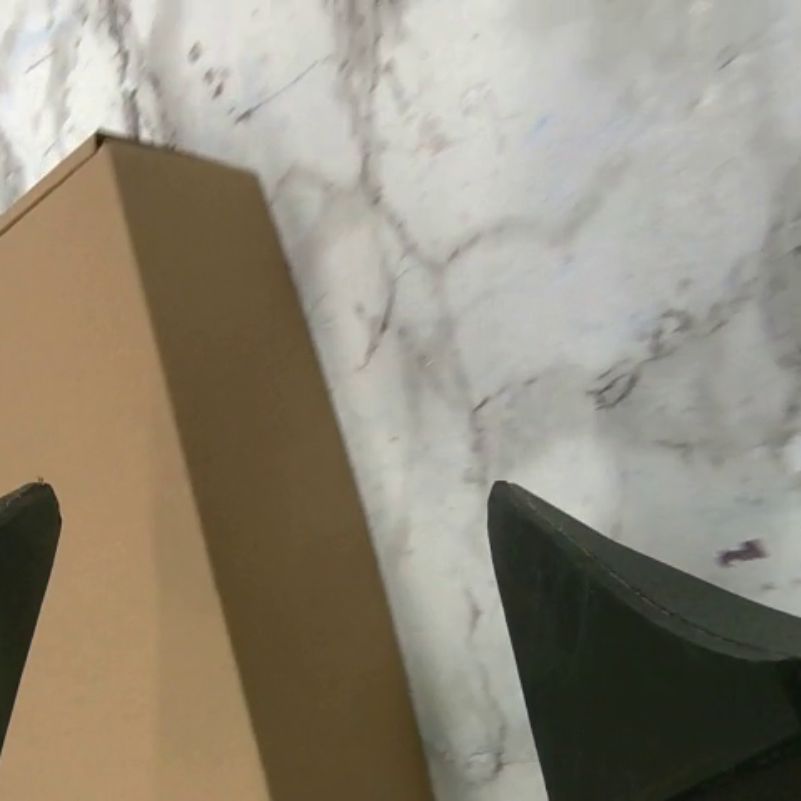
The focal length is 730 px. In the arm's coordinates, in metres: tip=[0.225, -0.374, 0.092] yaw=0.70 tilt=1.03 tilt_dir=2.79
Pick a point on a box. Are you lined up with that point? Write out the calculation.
Box: at (104, 324)
Where the gripper would land if it went straight down: (446, 466)
Error right in the picture: about -0.071 m
Error up in the picture: about 0.040 m
Picture right, in the arm's axes = (cos(yaw), sin(yaw)) = (cos(0.70), sin(0.70)) = (0.765, 0.644)
Picture up, in the arm's axes = (-sin(yaw), cos(yaw)) = (-0.644, 0.765)
Move = error right * picture right + error up * picture up = -0.071 * (0.765, 0.644) + 0.040 * (-0.644, 0.765) = (-0.080, -0.015) m
New position = tip + move = (0.225, -0.374) + (-0.080, -0.015) = (0.145, -0.389) m
Distance to move = sqrt((-0.080)^2 + (-0.015)^2) = 0.081 m
Lined up (within 0.02 m)? 0.081 >= 0.02, so no
